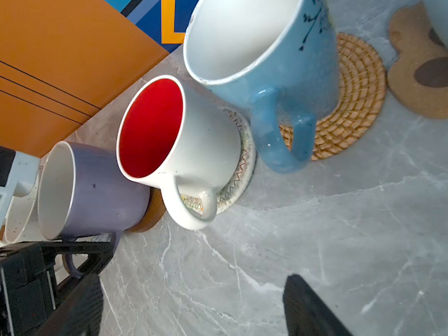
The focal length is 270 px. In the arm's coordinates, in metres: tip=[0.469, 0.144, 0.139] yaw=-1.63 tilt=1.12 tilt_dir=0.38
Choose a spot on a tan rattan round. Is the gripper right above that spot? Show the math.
Tan rattan round: at (355, 92)
Going straight down, the gripper lands at: (317, 285)
Offset right in the image ≈ 0.056 m
Offset up in the image ≈ 0.119 m
Image right, in the arm's axes = (cos(yaw), sin(yaw)) = (cos(-1.63), sin(-1.63)) = (-0.059, -0.998)
Image up, in the arm's axes = (-sin(yaw), cos(yaw)) = (0.998, -0.059)
Move = offset right · image right + offset up · image up = 0.056 · (-0.059, -0.998) + 0.119 · (0.998, -0.059) = (0.115, -0.063) m
Goal = tip + move = (0.469, 0.144) + (0.115, -0.063) = (0.584, 0.081) m
Distance to move = √(0.115² + (-0.063)²) = 0.131 m
Lined up (within 0.02 m)? 0.131 ≥ 0.02, so no
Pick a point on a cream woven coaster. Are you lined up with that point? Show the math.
Cream woven coaster: at (240, 170)
Going straight down, the gripper lands at: (317, 285)
Offset right in the image ≈ -0.046 m
Offset up in the image ≈ 0.087 m
Image right, in the arm's axes = (cos(yaw), sin(yaw)) = (cos(-1.63), sin(-1.63)) = (-0.059, -0.998)
Image up, in the arm's axes = (-sin(yaw), cos(yaw)) = (0.998, -0.059)
Move = offset right · image right + offset up · image up = -0.046 · (-0.059, -0.998) + 0.087 · (0.998, -0.059) = (0.090, 0.041) m
Goal = tip + move = (0.469, 0.144) + (0.090, 0.041) = (0.559, 0.185) m
Distance to move = √(0.090² + 0.041²) = 0.099 m
Lined up (within 0.02 m)? 0.099 ≥ 0.02, so no
